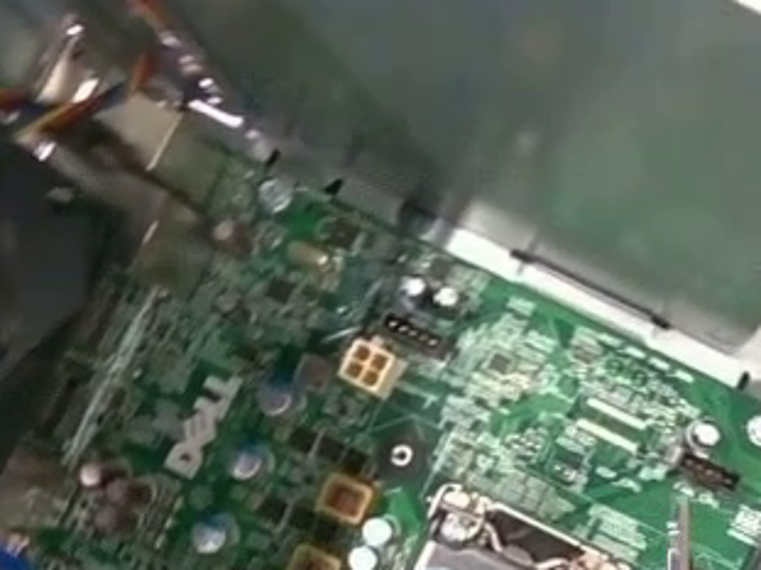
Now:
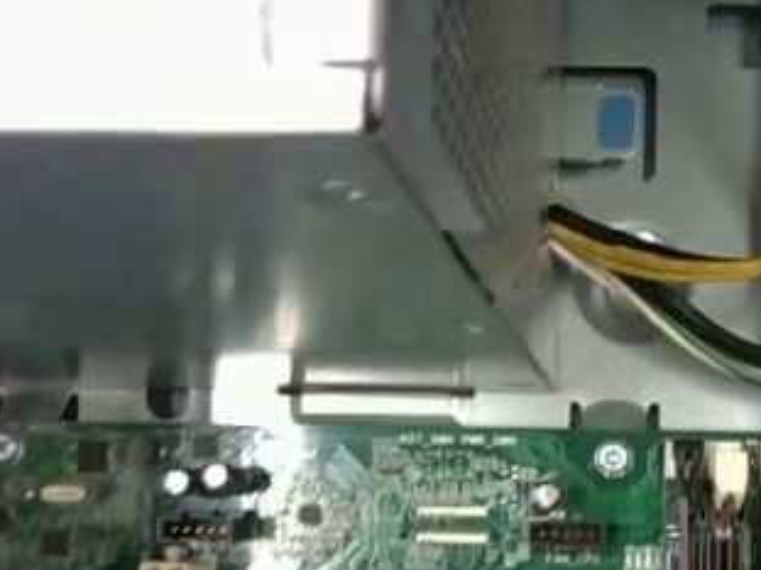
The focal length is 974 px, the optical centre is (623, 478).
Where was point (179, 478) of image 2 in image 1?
[417, 285]
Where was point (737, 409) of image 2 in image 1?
out of view
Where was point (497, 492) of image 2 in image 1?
[660, 415]
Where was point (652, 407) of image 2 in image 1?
out of view
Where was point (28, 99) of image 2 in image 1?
out of view
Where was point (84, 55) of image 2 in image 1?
out of view
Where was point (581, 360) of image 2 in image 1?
out of view
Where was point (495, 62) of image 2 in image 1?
out of view
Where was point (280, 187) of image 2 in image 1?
out of view
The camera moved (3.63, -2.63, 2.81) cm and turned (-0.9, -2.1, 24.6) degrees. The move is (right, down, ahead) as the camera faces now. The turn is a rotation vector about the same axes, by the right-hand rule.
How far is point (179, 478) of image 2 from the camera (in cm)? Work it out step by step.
In image 1: (417, 285)
Lens distortion: small
Without the rotation = (417, 285) rotated by (0.9, 2.1, -24.6) degrees = (388, 366)
Disparity in x = 388 - 179 = 209 px
Pixels from centre = 388 - 623 = -235 px
Depth = (focal length · move right - pixels from centre · move ahead) / disparity = (974 · 3.63 - (-235) · 2.81) / 209 = (3535.62 - (-660.35)) / 209 = 4195.97 / 209 = 20.1 cm
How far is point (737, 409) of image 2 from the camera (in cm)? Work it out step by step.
In image 1: out of view, so can't triangulate
Depth by eye ≈ 21.8 cm
